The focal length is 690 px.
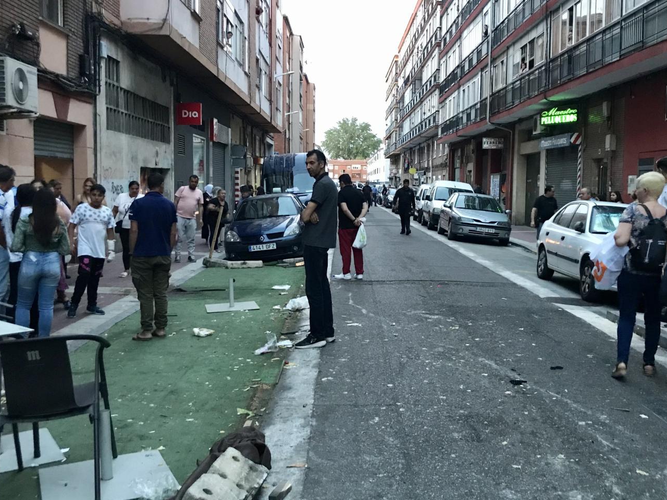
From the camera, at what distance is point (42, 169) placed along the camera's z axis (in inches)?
520

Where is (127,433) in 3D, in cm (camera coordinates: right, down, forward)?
(-139, 124, 473)

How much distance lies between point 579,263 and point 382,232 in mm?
13246

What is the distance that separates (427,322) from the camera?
27.3ft

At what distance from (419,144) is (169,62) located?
51588 millimetres

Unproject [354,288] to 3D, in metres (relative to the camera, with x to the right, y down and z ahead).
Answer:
(0.34, 0.61, 11.02)

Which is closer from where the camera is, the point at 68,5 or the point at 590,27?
the point at 68,5

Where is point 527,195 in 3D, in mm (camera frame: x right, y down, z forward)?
(8916, -2500, 31454)

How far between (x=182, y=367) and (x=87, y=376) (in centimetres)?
88

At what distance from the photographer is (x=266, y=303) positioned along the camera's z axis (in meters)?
9.74

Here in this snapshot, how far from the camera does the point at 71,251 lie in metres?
7.62

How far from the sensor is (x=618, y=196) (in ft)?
55.9

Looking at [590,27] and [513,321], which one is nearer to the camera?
[513,321]

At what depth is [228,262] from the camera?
13.9 meters

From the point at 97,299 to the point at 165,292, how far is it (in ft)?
10.0

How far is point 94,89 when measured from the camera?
14.5 metres

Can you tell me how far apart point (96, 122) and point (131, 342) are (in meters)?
8.84

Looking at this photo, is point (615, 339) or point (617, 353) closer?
point (617, 353)

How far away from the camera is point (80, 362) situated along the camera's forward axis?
658cm

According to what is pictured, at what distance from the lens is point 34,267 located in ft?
21.3

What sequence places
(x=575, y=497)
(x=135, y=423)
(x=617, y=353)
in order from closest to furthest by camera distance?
(x=575, y=497) → (x=135, y=423) → (x=617, y=353)

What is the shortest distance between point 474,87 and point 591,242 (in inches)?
1180

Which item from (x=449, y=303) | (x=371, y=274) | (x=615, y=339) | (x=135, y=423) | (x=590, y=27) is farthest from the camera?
(x=590, y=27)
